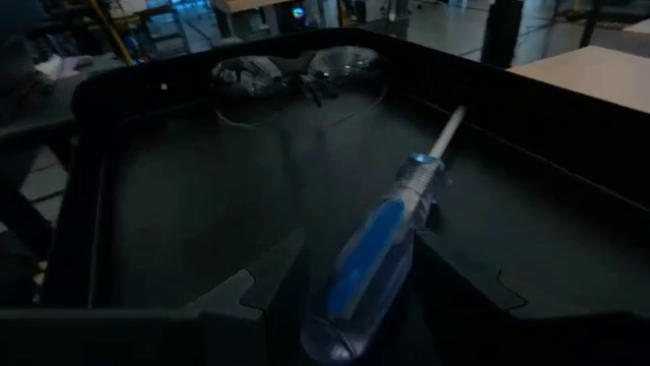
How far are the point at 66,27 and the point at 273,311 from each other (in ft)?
12.680

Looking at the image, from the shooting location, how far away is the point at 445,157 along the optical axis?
18.8cm

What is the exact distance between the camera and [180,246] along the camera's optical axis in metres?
0.152

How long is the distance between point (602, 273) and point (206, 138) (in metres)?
0.223

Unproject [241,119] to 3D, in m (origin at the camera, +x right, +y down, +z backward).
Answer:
(-0.064, -0.048, -0.241)

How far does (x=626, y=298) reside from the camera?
0.111 metres

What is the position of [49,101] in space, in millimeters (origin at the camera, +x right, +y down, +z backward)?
(-734, -218, -853)

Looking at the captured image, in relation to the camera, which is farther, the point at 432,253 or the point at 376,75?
the point at 376,75

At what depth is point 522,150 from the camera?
18.5cm

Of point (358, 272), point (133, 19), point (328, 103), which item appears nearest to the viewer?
point (358, 272)

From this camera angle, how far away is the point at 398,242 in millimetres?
116

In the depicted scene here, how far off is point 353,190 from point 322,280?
0.057m

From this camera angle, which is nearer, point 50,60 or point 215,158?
point 215,158

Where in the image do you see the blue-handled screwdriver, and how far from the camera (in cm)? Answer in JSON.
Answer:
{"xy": [371, 258], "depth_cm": 11.1}

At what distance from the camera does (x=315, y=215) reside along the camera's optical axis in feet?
0.525

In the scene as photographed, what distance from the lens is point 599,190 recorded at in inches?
6.01

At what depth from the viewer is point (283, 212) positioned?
0.534 feet

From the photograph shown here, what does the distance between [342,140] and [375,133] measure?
22 mm
